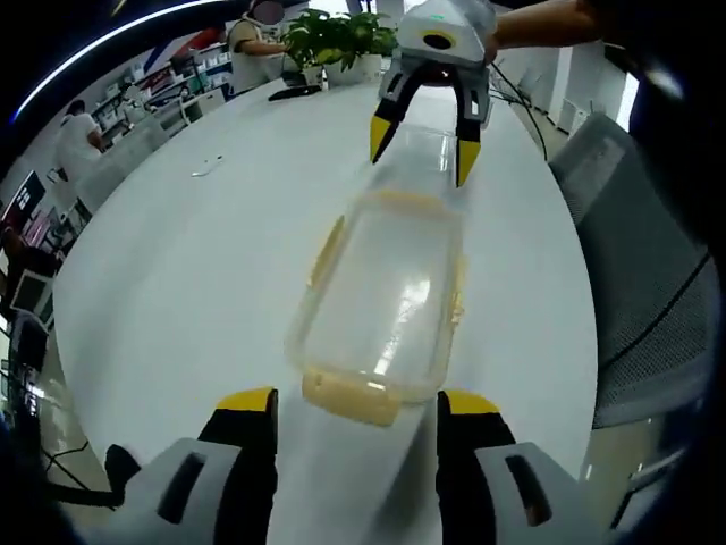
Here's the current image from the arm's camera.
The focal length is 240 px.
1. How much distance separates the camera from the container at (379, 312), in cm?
17.1cm.
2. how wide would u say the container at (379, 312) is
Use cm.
11.4cm.
